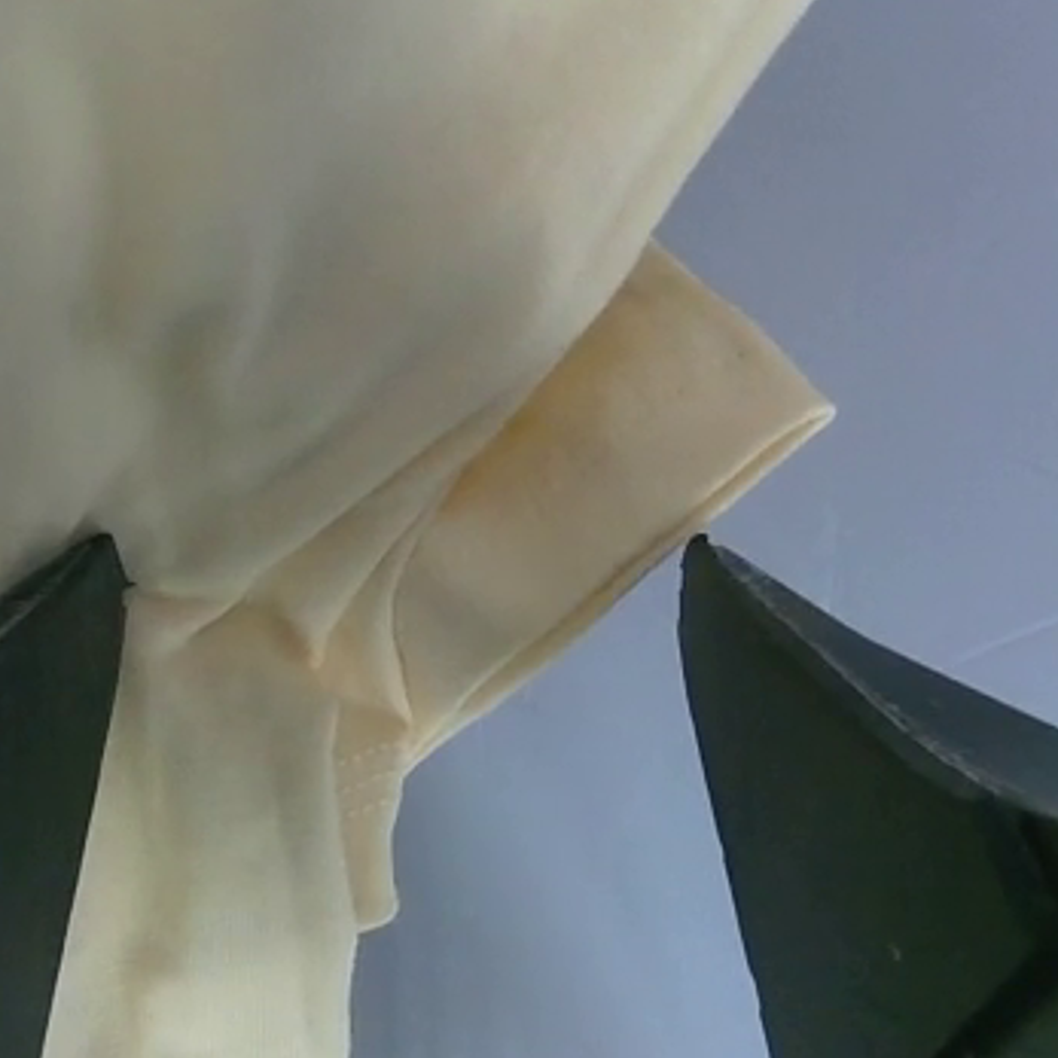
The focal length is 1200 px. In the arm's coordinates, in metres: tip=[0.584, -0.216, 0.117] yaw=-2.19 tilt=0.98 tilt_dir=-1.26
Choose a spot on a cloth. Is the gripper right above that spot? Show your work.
Cloth: pixel (35, 108)
Going straight down, the gripper lands at: (365, 559)
Gap right in the picture ≈ -0.039 m
Gap up in the picture ≈ 0.055 m
Picture right, in the arm's axes = (cos(yaw), sin(yaw)) = (cos(-2.19), sin(-2.19)) = (-0.580, -0.814)
Picture up, in the arm's axes = (-sin(yaw), cos(yaw)) = (0.814, -0.580)
Move = gap right × picture right + gap up × picture up = -0.039 × (-0.580, -0.814) + 0.055 × (0.814, -0.580) = (0.067, 0.000) m
Goal = tip + move = (0.584, -0.216) + (0.067, 0.000) = (0.651, -0.216) m
Distance to move = √(0.067² + 0.000²) = 0.067 m
Lined up (within 0.02 m)? 0.067 ≥ 0.02, so no
